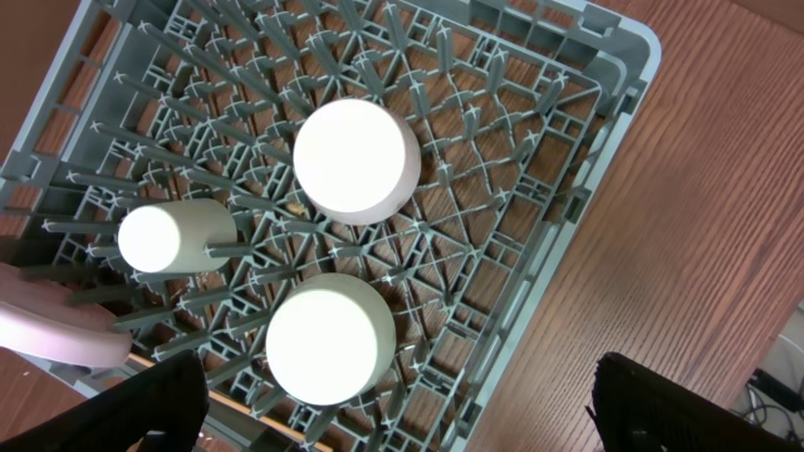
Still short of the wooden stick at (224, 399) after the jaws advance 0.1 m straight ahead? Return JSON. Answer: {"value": true}
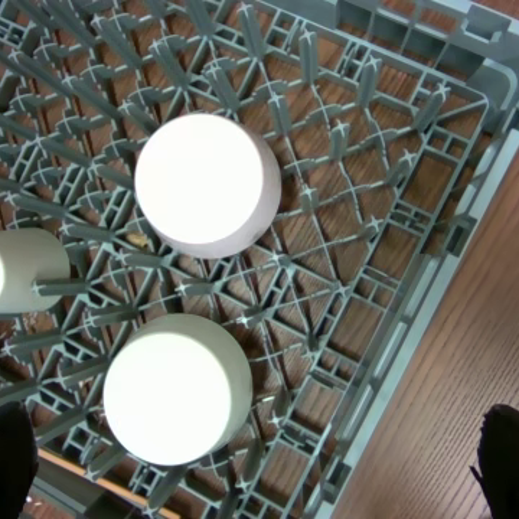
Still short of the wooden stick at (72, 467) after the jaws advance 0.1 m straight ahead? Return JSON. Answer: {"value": true}
